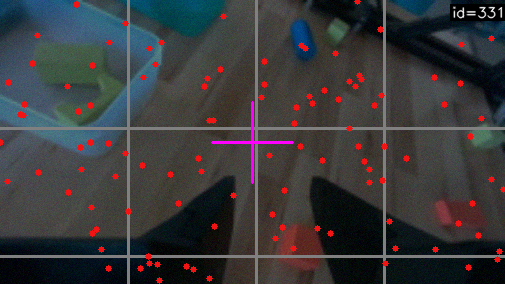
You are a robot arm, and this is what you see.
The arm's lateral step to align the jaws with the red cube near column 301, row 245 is 32 millimeters right.
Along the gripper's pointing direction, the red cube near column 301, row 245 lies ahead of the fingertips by 90 millimeters.
